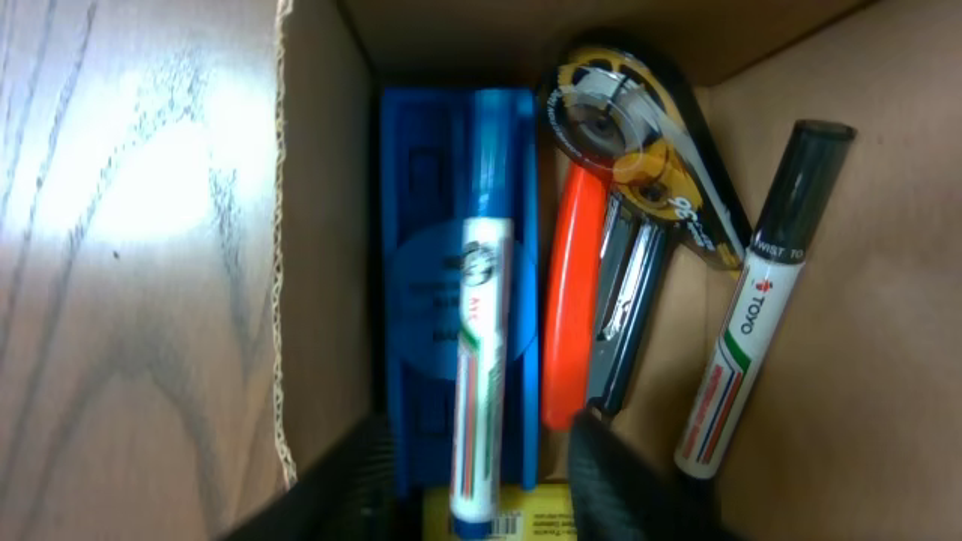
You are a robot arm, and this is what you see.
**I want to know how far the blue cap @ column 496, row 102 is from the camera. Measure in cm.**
14.6 centimetres or so.

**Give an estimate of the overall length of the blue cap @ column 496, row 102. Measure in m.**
0.038 metres or so.

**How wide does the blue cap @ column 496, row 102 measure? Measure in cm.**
The blue cap @ column 496, row 102: about 1.2 centimetres.

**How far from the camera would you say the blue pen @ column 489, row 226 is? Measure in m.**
0.146 metres or so.

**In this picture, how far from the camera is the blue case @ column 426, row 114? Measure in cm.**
Roughly 16.4 centimetres from the viewpoint.

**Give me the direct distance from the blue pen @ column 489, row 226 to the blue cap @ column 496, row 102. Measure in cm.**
Best guess: 3.7 centimetres.

